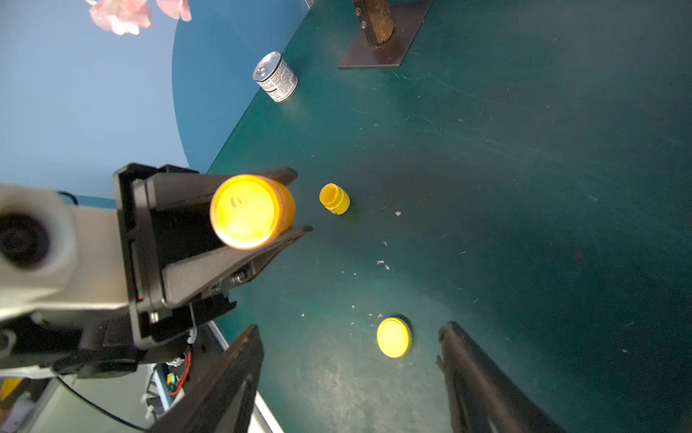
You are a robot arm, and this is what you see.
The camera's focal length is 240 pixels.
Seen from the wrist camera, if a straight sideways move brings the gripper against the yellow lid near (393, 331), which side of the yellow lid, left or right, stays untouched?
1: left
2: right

2

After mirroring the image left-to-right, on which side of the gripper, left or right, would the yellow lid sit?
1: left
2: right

1

